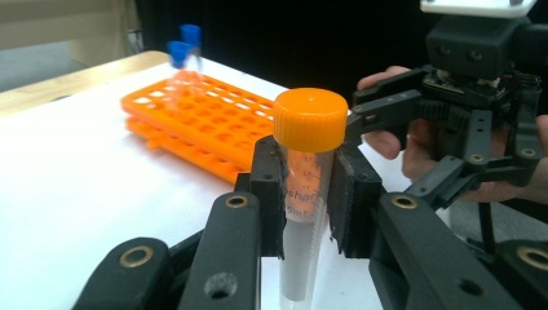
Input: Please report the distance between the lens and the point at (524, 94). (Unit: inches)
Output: 6.4 in.
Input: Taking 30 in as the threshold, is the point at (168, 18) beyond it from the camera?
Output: yes
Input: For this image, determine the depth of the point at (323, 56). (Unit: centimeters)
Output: Maybe 102.7 cm.
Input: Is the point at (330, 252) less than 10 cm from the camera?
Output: no
